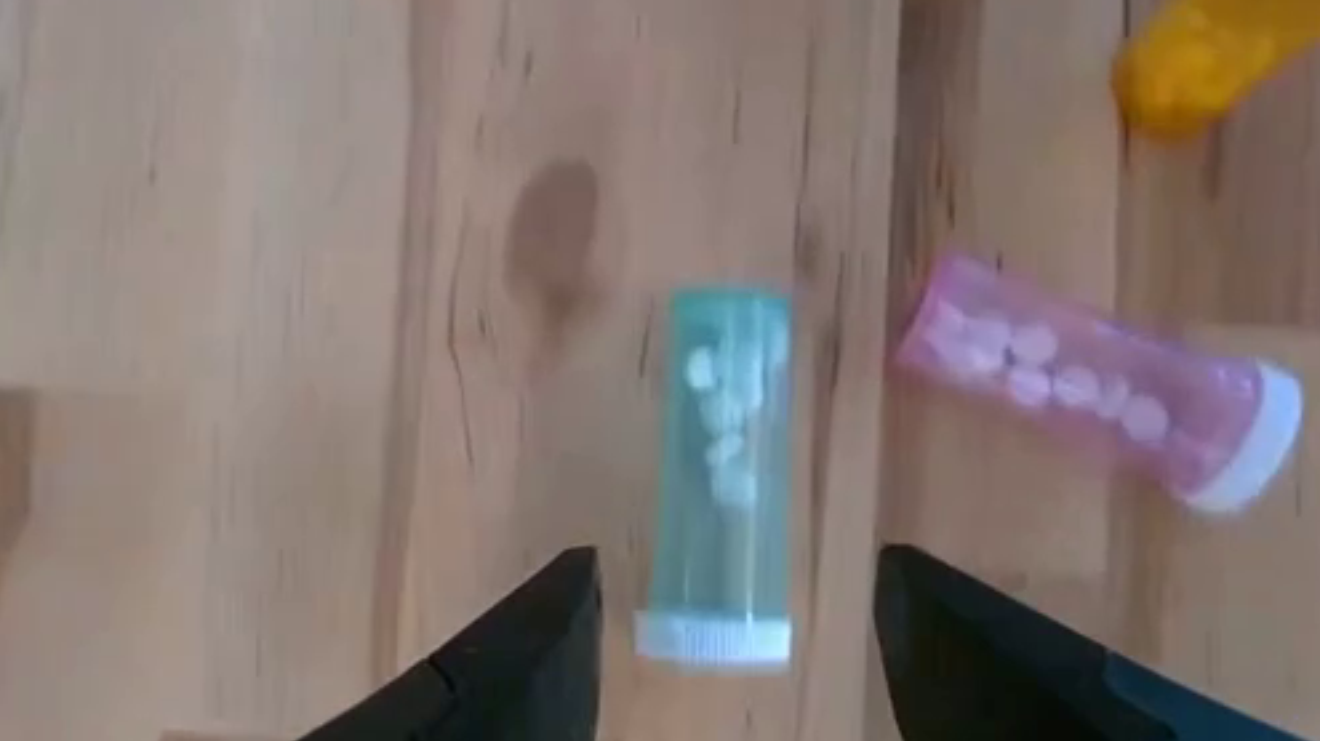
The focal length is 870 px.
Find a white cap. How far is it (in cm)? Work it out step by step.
Pixel: (1244, 481)
Edge pixels: (1213, 513), (1291, 376)
Span in pixels = √((1291 - 1213)² + (513 - 376)²) = 158 px
Real span ≈ 2.5 cm
Distance = focal length · real span / span in pixels = 870 · 2.5 / 158 = 13.8 cm
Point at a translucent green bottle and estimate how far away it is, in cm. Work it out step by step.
Pixel: (716, 617)
Edge pixels: (713, 289), (713, 667)
Span in pixels = 667 - 289 = 378 px
Real span ≈ 6.8 cm
Distance = focal length · real span / span in pixels = 870 · 6.8 / 378 = 15.7 cm
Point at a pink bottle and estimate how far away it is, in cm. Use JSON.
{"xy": [1182, 409], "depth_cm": 15.8}
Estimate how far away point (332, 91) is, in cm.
17.2
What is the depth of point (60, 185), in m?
0.171
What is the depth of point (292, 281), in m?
0.168
